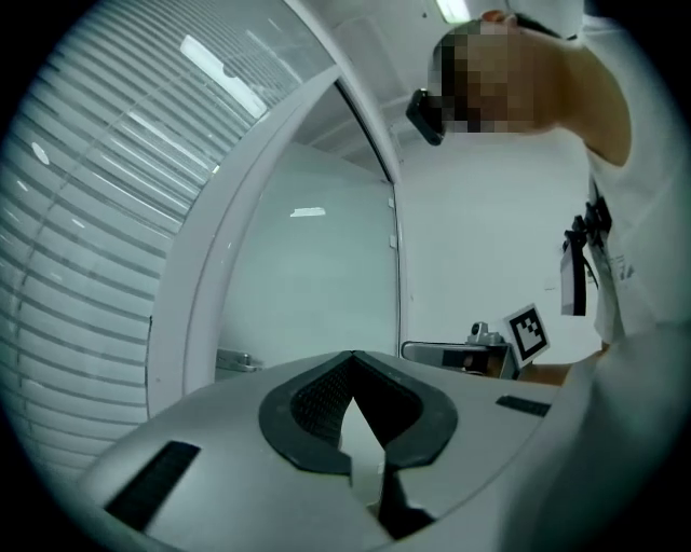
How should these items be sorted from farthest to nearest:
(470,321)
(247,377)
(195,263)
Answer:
(470,321) > (195,263) > (247,377)

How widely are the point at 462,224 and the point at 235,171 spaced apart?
4.480ft

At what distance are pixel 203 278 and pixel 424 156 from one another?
2139mm

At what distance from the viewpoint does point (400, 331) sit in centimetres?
86.2

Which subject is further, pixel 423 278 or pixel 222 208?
pixel 423 278

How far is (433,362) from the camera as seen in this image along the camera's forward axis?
0.539 feet

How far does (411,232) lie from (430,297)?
53.8 centimetres

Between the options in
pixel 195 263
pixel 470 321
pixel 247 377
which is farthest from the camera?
pixel 470 321

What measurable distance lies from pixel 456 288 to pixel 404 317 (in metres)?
0.417

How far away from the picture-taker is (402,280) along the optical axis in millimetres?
955

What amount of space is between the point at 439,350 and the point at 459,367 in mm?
30

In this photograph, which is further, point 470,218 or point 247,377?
point 470,218

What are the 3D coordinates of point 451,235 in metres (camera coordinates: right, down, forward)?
(0.773, -0.289, 1.066)

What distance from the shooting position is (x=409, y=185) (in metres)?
1.423

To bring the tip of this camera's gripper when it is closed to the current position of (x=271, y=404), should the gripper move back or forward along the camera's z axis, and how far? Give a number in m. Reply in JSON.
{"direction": "back", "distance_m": 0.058}

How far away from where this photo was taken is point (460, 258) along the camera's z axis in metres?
0.987

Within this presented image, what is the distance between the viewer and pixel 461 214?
1.076 meters

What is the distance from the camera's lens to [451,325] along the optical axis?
0.883 meters

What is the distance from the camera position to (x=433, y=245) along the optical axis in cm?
111.4

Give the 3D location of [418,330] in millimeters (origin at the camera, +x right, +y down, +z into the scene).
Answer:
(459, 361, 969)

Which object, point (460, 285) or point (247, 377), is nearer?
point (247, 377)

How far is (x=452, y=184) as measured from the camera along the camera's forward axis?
3.918 ft

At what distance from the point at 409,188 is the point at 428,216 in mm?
416

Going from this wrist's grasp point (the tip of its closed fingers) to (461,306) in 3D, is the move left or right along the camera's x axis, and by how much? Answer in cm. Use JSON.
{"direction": "right", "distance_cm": 71.0}

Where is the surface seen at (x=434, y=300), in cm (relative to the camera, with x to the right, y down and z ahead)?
(57.4, 16.9, 98.7)

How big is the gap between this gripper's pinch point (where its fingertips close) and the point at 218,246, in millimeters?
183

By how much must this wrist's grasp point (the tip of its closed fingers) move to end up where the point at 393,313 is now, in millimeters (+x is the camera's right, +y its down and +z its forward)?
(247, 159, 752)
